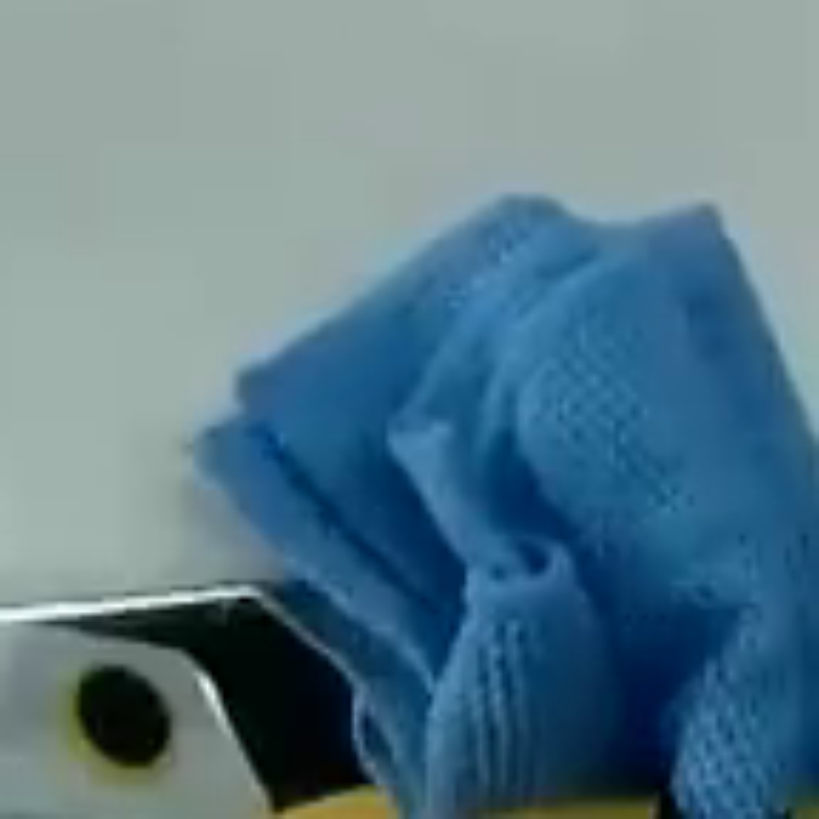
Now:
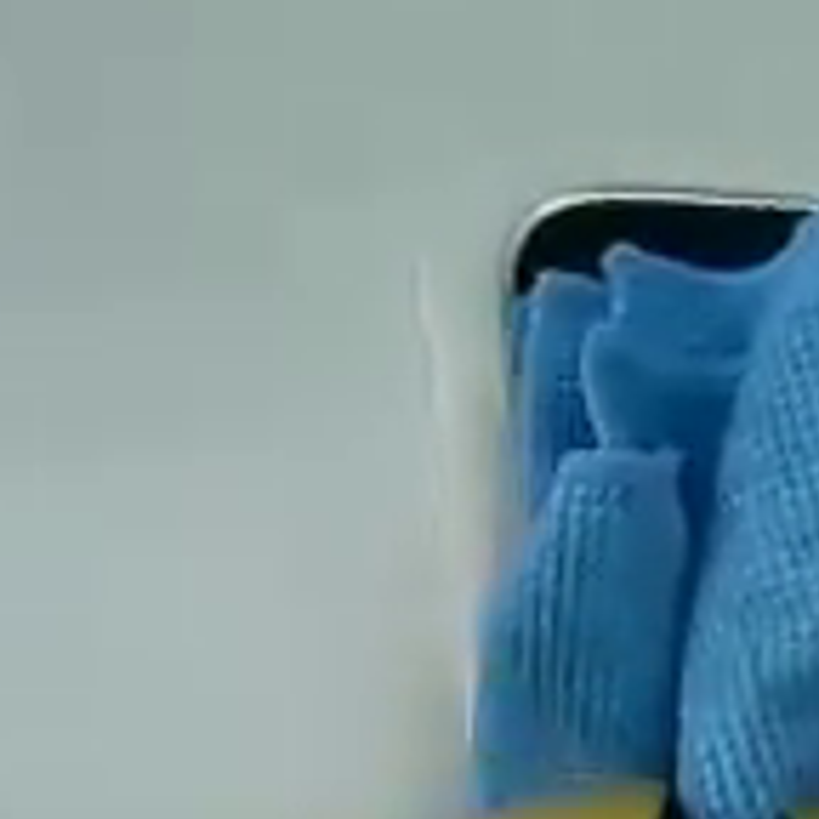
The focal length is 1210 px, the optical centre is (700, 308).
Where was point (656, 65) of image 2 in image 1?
out of view
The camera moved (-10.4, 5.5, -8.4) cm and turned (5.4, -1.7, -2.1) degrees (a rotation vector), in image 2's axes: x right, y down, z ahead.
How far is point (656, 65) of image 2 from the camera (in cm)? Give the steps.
In image 1: out of view, so can't triangulate
Depth ≈ 19.0 cm
